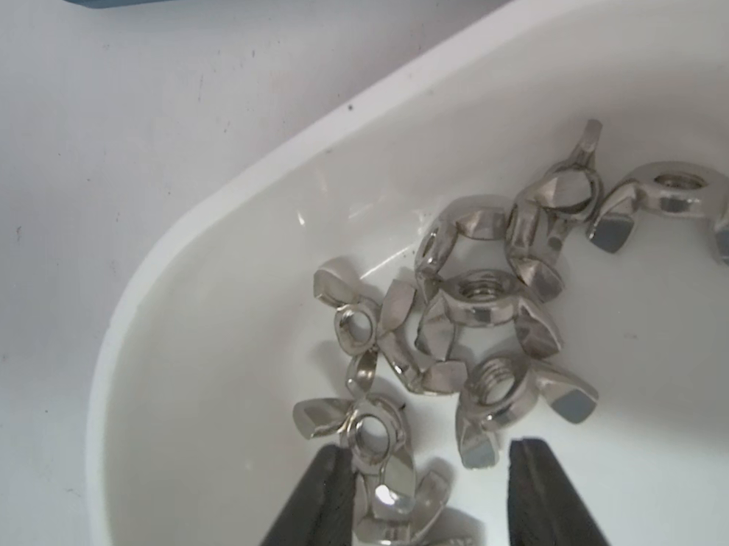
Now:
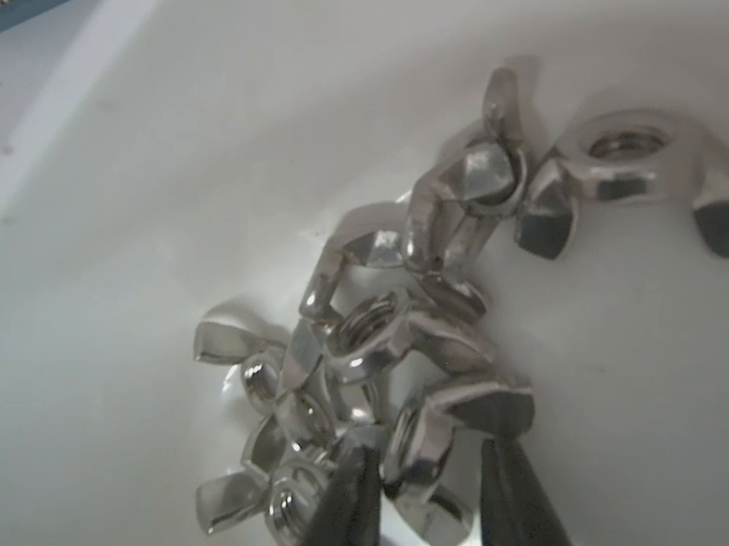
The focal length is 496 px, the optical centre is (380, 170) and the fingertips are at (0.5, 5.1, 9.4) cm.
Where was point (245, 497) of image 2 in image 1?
[332, 417]
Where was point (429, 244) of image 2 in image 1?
[530, 236]
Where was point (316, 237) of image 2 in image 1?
[424, 215]
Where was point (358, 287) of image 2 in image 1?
[457, 256]
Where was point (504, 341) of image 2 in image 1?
[566, 317]
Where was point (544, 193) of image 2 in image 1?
[616, 206]
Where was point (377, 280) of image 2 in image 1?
[468, 251]
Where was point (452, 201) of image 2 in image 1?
[543, 208]
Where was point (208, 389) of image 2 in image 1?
[302, 328]
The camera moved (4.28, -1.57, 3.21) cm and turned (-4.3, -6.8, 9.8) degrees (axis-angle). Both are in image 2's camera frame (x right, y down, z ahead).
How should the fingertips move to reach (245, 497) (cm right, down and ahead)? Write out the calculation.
Same point in image 1: (332, 417)
Lens distortion: small
Corrected for the turn = (332, 417) rotated by (4.3, 6.8, -9.8) degrees = (430, 372)
Shift in x = 430 - 245 = 185 px
Pixels from centre = 430 - 380 = 50 px
Depth = (focal length * move right - pixels from centre * move ahead) / shift = (496 * 4.28 - 50 * 3.21) / 185 = (2122.88 - 160.5) / 185 = 1962.38 / 185 = 10.6 cm
Right of the camera: about -2.9 cm
Down from the camera: about 6.5 cm
Offset = (right, down, depth) - fingertips = (-2.9, 6.5, 10.6) - (0.5, 5.1, 9.4) = (-3.4, 1.4, 1.2) cm
Between the fingers? no
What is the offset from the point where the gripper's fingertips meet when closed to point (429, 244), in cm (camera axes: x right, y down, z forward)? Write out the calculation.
Same point in image 1: (530, 236)
Lens distortion: small
Corrected for the turn = (530, 236) rotated by (4.3, 6.8, -9.8) degrees = (602, 168)
Shift in x = 602 - 429 = 173 px
Pixels from centre = 602 - 380 = 222 px
Depth = (focal length * move right - pixels from centre * move ahead) / shift = (496 * 4.28 - 222 * 3.21) / 173 = (2122.88 - 712.62) / 173 = 1410.26 / 173 = 8.2 cm
Right of the camera = (x - centre x) * depth / focal length = (429 - 380) * 8.2 / 496 = 0.8 cm
Down from the camera = (y - centre y) * depth / focal length = (244 - 170) * 8.2 / 496 = 1.2 cm
Offset = (right, down, depth) - fingertips = (0.8, 1.2, 8.2) - (0.5, 5.1, 9.4) = (0.3, -3.9, -1.2) cm
Between the fingers? no
